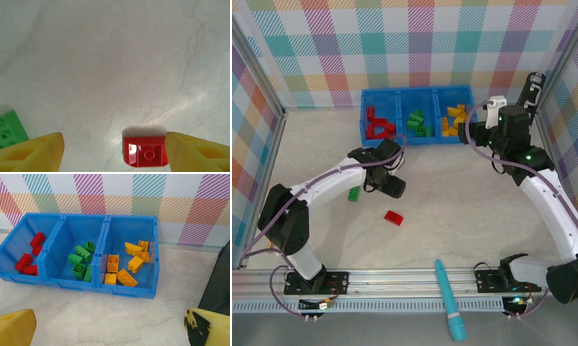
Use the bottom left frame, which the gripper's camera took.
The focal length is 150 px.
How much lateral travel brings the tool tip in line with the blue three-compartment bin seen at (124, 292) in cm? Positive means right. +4.2
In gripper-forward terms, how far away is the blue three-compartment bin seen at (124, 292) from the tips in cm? 24.9
